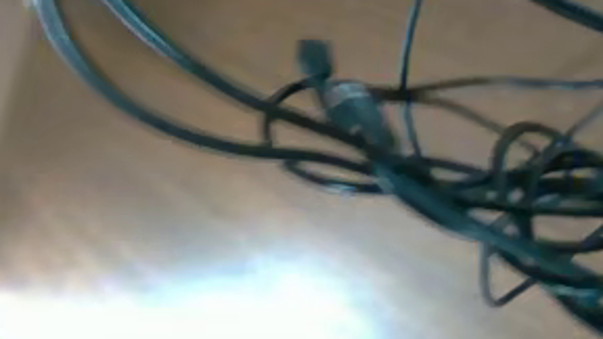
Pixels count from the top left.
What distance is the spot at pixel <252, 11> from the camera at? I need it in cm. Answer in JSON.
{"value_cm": 59.4}
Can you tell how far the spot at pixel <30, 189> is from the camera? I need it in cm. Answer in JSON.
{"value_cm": 81.8}
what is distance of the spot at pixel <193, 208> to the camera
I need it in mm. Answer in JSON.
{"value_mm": 615}
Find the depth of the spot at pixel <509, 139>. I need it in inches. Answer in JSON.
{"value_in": 15.8}
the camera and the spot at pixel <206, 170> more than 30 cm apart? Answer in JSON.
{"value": true}
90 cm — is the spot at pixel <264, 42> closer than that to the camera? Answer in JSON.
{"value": true}
